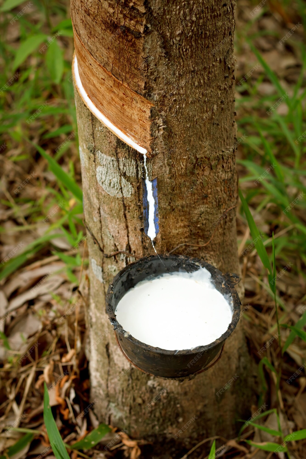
(1) dist the black collection cup at column 158, row 354 to the green grass blade at column 255, row 235 (m)? Return JSON.
Solution: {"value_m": 0.195}
(2) check: width of the black collection cup < 0.06 metres? Return JSON.
Solution: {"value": false}
(3) For a two-finger grasp, how wide is the green grass blade at column 255, row 235 (m)? Return JSON.
Solution: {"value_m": 0.009}
(4) Depth-wise, which is further back, the green grass blade at column 255, row 235 or the black collection cup? Return JSON.
Solution: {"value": "green grass blade"}
